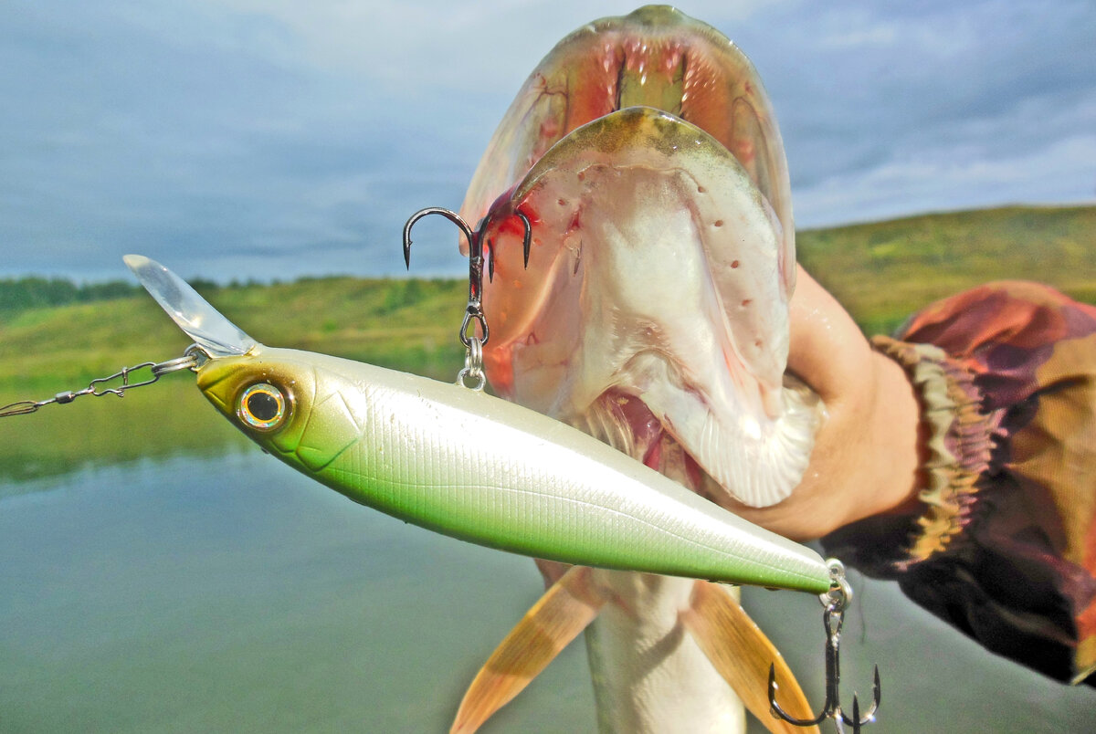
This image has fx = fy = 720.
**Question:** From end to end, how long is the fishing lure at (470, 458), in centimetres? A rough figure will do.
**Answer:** 12 cm end to end.

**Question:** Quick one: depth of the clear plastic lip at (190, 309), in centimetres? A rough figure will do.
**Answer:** Around 12 cm.

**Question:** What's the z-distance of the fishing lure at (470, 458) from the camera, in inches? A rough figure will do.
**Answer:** Approximately 5 in.

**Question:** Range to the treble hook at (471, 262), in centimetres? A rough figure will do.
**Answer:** It's roughly 13 cm from the lens.

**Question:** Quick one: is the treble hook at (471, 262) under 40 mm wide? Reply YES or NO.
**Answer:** YES

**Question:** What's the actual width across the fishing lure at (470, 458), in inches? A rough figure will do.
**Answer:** 1 in

